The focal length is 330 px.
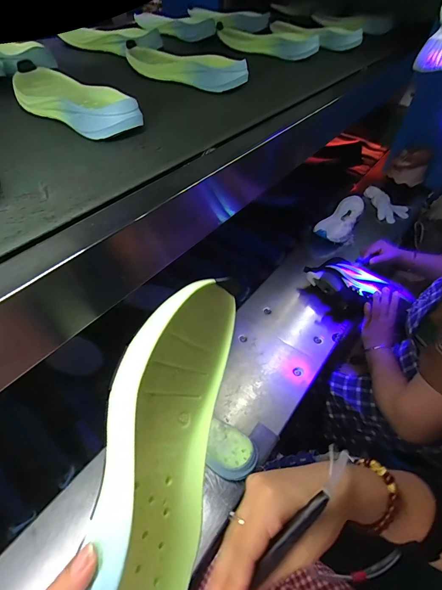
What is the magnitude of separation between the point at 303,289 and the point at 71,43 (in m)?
0.845

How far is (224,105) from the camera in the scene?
0.681 meters

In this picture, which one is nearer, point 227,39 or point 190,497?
point 190,497

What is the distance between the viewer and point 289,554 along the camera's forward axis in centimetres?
23.5

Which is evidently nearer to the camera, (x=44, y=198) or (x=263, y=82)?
(x=44, y=198)

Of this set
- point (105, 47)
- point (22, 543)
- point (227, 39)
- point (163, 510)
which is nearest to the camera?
point (163, 510)

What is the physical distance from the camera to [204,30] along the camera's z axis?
0.954 meters

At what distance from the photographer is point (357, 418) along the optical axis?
80.5 centimetres

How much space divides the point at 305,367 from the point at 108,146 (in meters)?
0.581

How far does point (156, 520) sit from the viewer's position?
25.8 cm

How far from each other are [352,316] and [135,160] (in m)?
0.606

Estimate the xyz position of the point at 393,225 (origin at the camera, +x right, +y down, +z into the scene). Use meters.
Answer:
(0.603, -0.244, 1.165)

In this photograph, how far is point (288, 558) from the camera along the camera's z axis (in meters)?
0.234

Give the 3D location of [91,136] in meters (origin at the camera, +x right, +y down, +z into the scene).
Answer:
(-0.186, -0.229, 0.480)

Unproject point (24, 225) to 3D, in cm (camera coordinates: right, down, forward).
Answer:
(-20.4, -7.2, 34.5)

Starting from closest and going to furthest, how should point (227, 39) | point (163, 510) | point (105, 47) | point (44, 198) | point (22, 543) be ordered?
point (163, 510), point (44, 198), point (22, 543), point (105, 47), point (227, 39)

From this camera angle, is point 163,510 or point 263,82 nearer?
point 163,510

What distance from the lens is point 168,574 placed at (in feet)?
0.862

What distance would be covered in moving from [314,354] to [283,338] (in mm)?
80

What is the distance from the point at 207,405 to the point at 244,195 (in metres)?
0.811

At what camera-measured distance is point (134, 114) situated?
0.487m

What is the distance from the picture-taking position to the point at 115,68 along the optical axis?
0.767 metres

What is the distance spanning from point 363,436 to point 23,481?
0.736m
